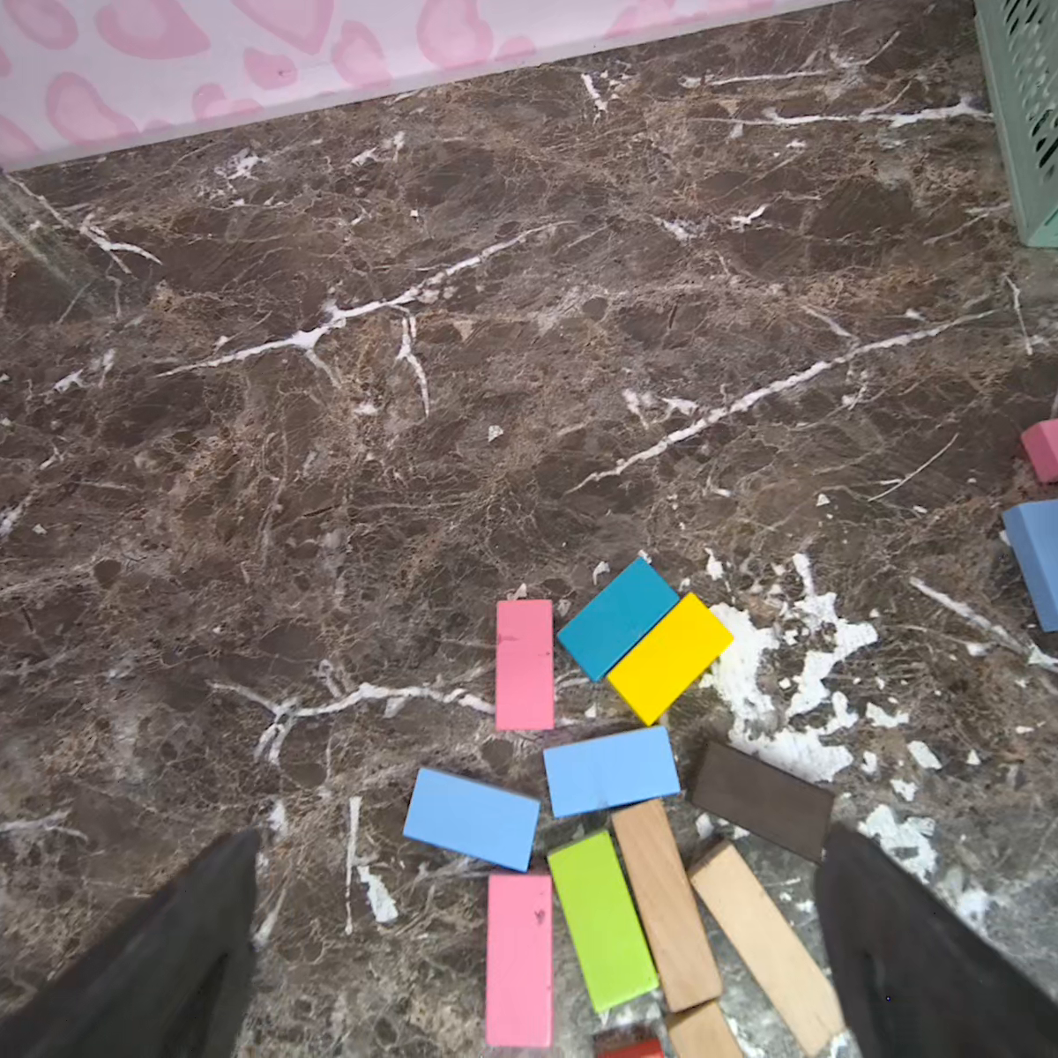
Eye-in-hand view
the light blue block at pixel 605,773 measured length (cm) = 6.0
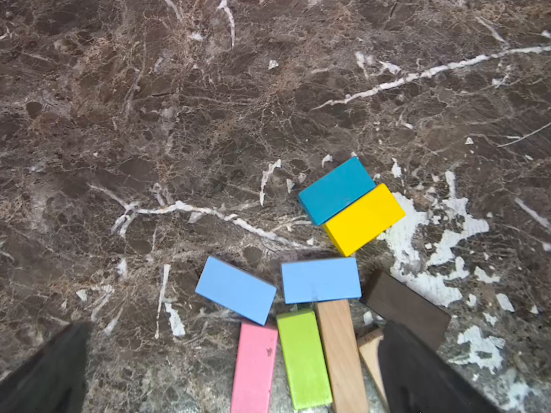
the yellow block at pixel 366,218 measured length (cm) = 6.2
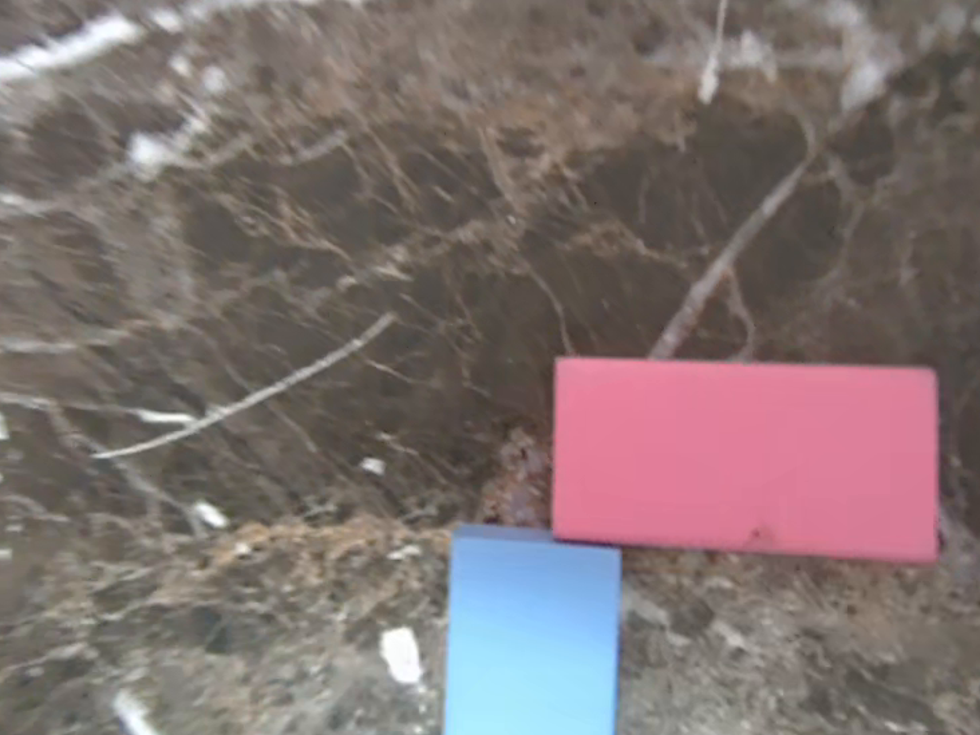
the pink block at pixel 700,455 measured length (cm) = 6.1
